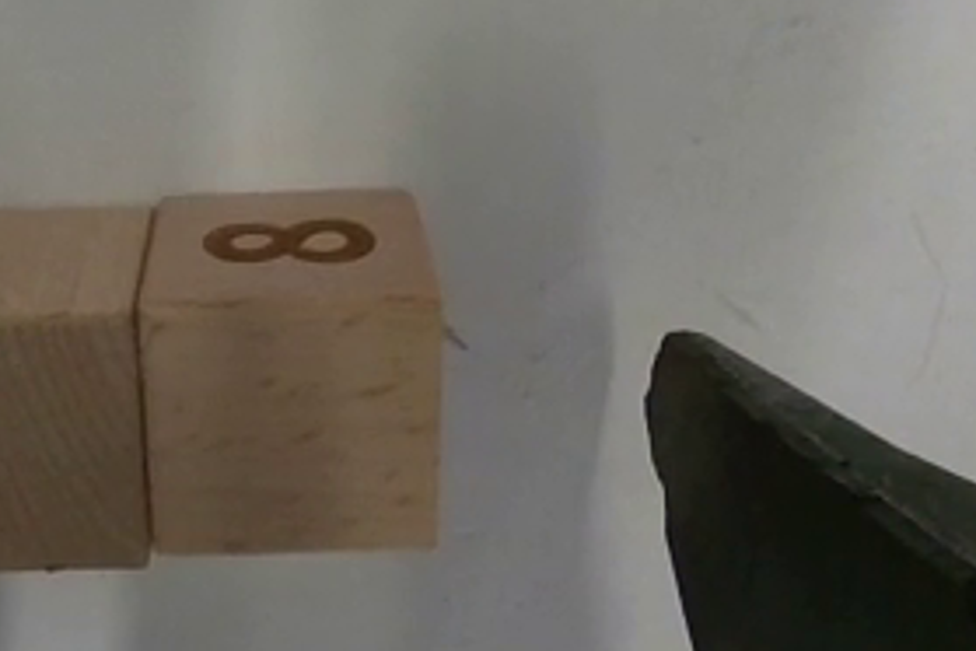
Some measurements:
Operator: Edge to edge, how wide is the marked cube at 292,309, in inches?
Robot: About 1.1 in
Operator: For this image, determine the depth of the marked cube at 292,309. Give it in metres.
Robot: About 0.132 m
